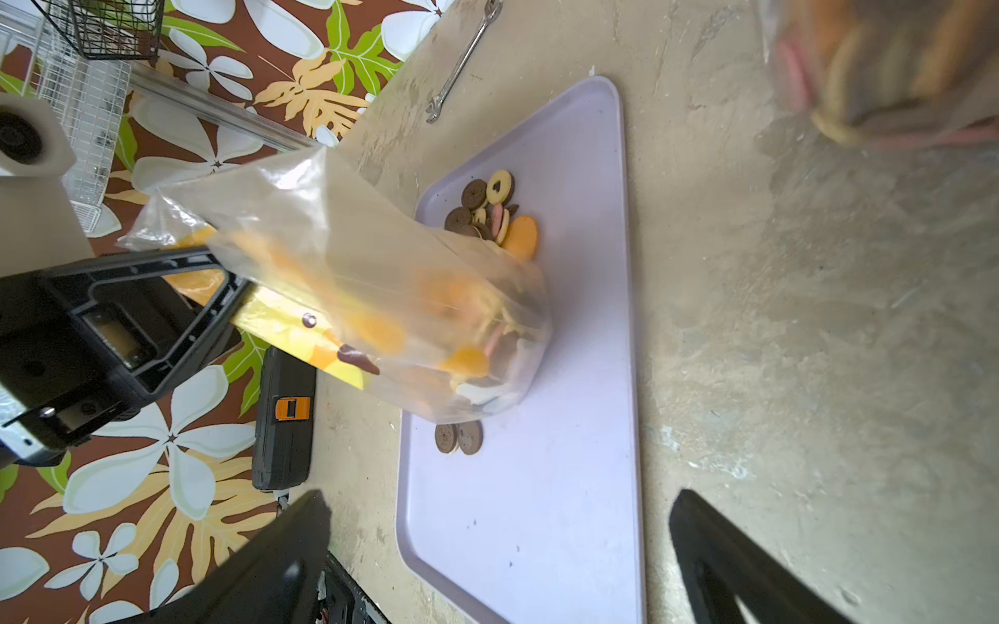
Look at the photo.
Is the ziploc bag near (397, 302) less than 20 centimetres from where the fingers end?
yep
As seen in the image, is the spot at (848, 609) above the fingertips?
nope
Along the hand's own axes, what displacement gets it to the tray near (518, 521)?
right: 1.5 centimetres / down: 16.4 centimetres / forward: 10.9 centimetres
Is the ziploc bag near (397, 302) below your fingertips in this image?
nope
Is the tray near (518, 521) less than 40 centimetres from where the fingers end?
yep
